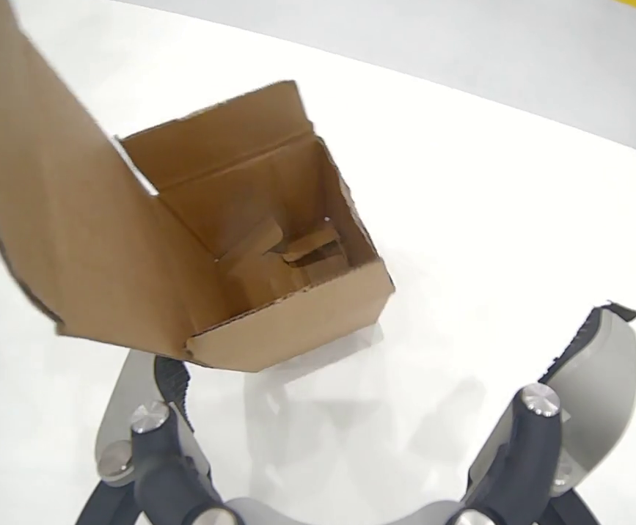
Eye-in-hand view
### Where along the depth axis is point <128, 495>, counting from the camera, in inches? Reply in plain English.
Looking through the camera, point <128, 495> is about 3.0 inches away.

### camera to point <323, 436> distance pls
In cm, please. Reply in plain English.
The distance between the lens and point <323, 436> is 19.3 centimeters.

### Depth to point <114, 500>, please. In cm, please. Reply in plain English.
Relative to the camera, point <114, 500> sits at a depth of 7.5 centimeters.

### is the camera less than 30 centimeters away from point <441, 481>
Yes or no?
Yes

